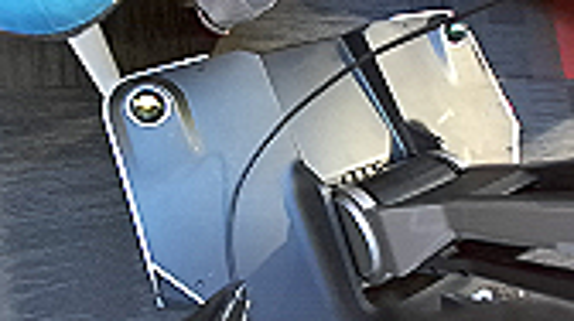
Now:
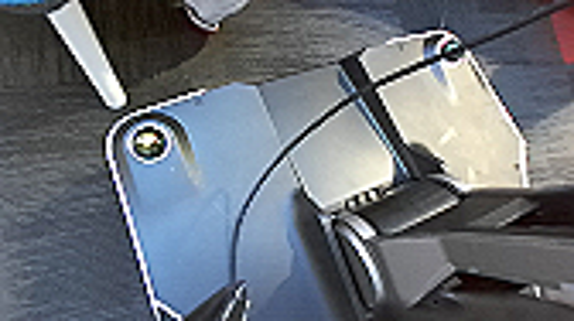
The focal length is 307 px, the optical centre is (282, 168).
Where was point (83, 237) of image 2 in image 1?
[74, 204]
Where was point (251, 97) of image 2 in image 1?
[254, 66]
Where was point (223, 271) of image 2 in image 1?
[221, 237]
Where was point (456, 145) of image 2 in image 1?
[453, 124]
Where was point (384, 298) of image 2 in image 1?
[380, 268]
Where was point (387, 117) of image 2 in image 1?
[387, 92]
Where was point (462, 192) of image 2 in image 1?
[459, 169]
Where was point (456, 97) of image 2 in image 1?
[456, 77]
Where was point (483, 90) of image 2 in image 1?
[483, 73]
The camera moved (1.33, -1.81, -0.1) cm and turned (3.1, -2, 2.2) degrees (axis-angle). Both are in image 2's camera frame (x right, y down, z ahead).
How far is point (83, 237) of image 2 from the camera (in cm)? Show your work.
Same point in image 1: (74, 204)
Lens distortion: small
Corrected for the turn = (74, 204) rotated by (-3.1, 2, -2.2) degrees = (89, 228)
Shift in y = 228 - 237 = -9 px, too small to triangulate
Depth: about 60.5 cm
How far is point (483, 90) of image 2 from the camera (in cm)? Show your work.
Same point in image 1: (483, 73)
Lens distortion: small
Corrected for the turn = (483, 73) rotated by (-3.1, 2, -2.2) degrees = (492, 81)
Shift in x = 492 - 483 = 9 px, too small to triangulate
Depth: about 55.5 cm
